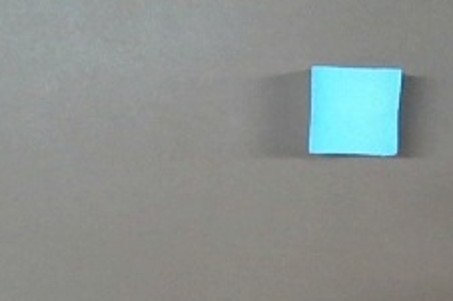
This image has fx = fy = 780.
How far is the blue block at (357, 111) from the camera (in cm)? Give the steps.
True size: about 5.9 cm
Endpoints: (312, 110), (398, 112)
Size in the image = sqrt((398 - 312)^2 + (112 - 110)^2) = 86 px
Depth = focal length * true size / size in the image = 780 * 5.9 / 86 = 53.5 cm
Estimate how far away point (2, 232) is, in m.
0.614
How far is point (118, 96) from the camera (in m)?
0.590
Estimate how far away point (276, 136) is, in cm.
59.0
